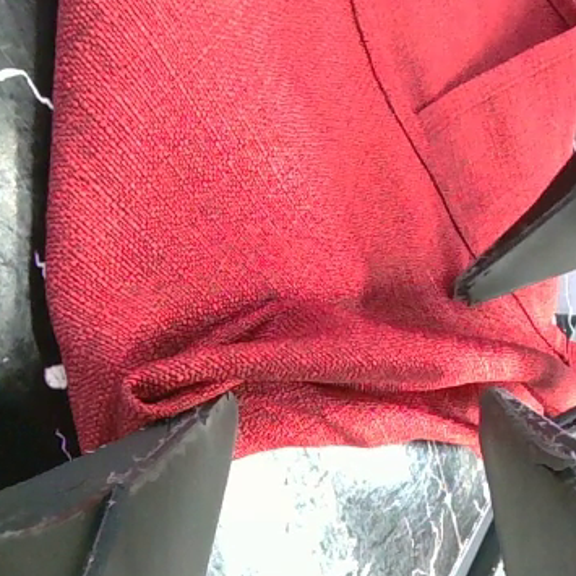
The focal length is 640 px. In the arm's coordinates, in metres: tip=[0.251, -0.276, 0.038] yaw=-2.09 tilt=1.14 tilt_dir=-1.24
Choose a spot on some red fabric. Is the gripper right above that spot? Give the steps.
Red fabric: pixel (310, 116)
Going straight down, the gripper lands at: (292, 391)
Error right in the picture ≈ 0.012 m
Error up in the picture ≈ 0.070 m
Picture right, in the arm's axes = (cos(yaw), sin(yaw)) = (cos(-2.09), sin(-2.09)) = (-0.496, -0.868)
Picture up, in the arm's axes = (-sin(yaw), cos(yaw)) = (0.868, -0.496)
Move = error right × picture right + error up × picture up = 0.012 × (-0.496, -0.868) + 0.070 × (0.868, -0.496) = (0.055, -0.045) m
Target = tip + move = (0.251, -0.276) + (0.055, -0.045) = (0.306, -0.321) m
Length of the move = √(0.055² + (-0.045)²) = 0.071 m
Lined up (within 0.02 m)? 0.071 ≥ 0.02, so no
